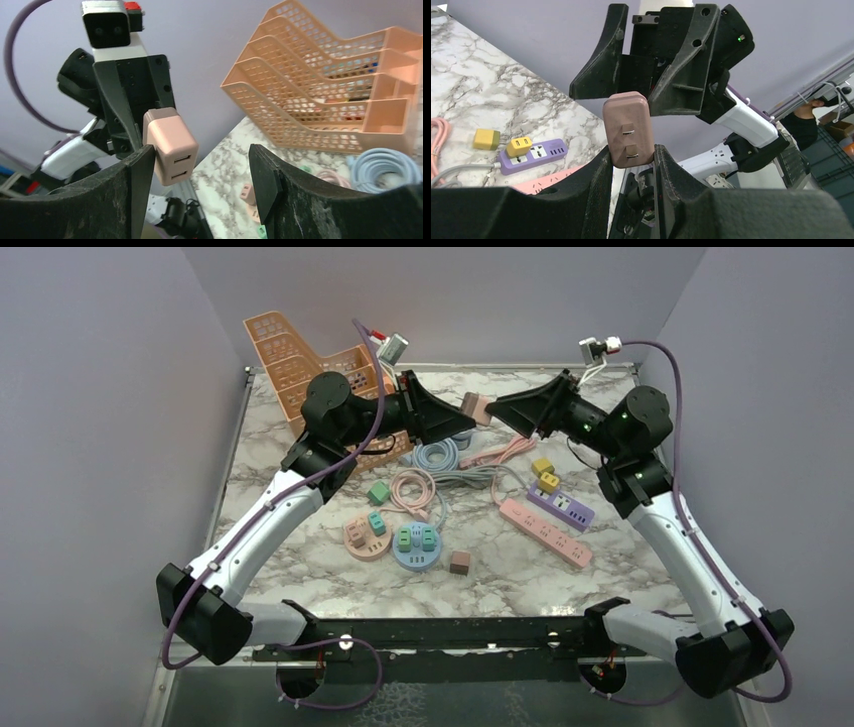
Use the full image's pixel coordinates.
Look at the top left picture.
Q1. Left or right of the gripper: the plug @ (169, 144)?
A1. left

